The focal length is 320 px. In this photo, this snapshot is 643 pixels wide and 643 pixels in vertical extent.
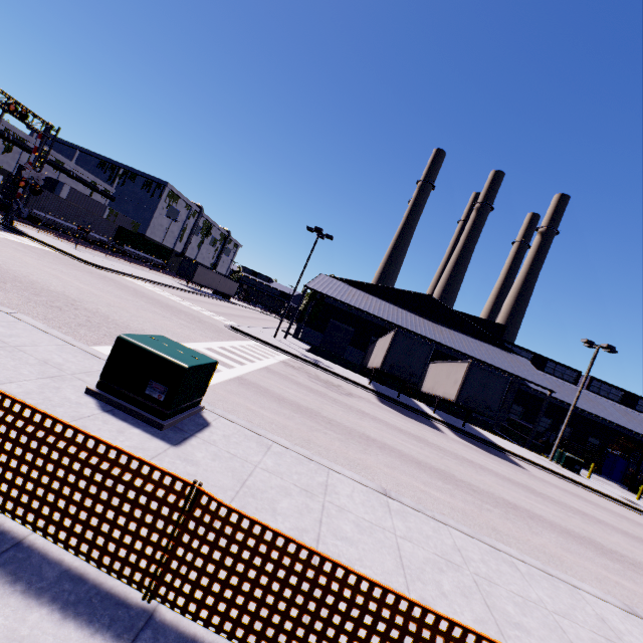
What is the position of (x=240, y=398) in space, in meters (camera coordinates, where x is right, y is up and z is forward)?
(-2.35, -2.23, 9.33)

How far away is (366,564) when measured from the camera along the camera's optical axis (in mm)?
4184

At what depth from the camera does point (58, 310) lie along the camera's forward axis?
10.1m

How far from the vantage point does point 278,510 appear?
177 inches

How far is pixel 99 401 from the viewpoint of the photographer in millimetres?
5320

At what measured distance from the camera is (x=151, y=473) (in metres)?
2.70

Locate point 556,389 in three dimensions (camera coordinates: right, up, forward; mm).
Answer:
(26406, -7633, 36188)

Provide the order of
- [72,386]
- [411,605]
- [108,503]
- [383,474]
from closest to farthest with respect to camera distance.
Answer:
[411,605] → [108,503] → [72,386] → [383,474]

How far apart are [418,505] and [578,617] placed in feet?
8.90

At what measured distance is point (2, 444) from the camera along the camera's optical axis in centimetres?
276

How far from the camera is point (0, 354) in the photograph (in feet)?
17.9

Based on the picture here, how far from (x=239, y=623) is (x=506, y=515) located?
9464 mm

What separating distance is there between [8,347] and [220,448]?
4.30 meters

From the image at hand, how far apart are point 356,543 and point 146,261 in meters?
61.4

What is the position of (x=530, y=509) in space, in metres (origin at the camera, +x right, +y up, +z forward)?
(7.03, -6.33, 10.80)

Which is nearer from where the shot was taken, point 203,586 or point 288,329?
point 203,586

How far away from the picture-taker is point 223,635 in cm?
260

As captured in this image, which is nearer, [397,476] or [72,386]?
[72,386]

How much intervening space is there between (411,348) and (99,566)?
62.1 ft

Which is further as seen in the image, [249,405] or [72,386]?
[249,405]

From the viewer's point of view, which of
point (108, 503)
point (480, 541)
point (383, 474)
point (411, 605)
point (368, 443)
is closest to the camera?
point (411, 605)

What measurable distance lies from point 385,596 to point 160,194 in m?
70.8

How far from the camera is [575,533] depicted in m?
10.3
